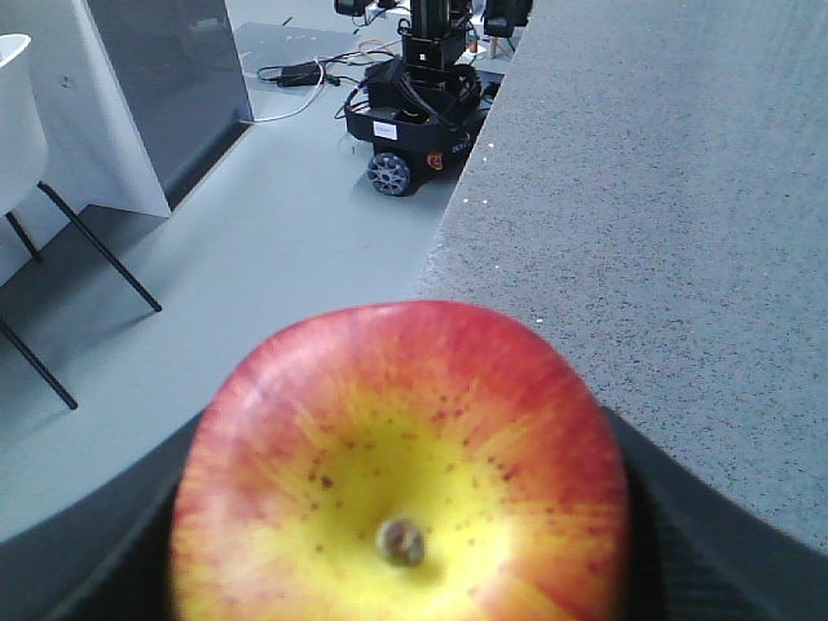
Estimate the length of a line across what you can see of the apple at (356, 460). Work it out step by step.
True size ≈ 5.9 cm
Edge pixels: (188, 460), (621, 460)
Apparent size = 621 − 188 = 433 px
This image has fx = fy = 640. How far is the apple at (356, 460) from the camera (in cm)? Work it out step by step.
Distance = focal length × true size / apparent size = 640 × 5.9 / 433 = 8.7 cm
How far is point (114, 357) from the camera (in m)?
1.745
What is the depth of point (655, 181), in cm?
74.3
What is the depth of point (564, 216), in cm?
70.8
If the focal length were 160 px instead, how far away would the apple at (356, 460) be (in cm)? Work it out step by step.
Distance = focal length × true size / apparent size = 160 × 5.9 / 433 = 2.2 cm
